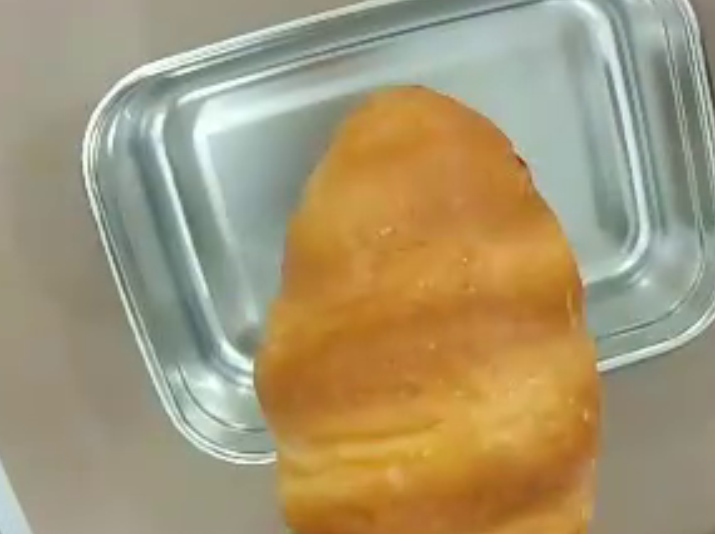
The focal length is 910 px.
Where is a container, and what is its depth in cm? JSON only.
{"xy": [573, 51], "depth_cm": 30.4}
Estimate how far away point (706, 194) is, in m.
0.279
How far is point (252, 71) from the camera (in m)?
0.283
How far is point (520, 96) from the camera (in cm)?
30.6
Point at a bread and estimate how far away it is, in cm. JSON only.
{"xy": [422, 369], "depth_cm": 10.5}
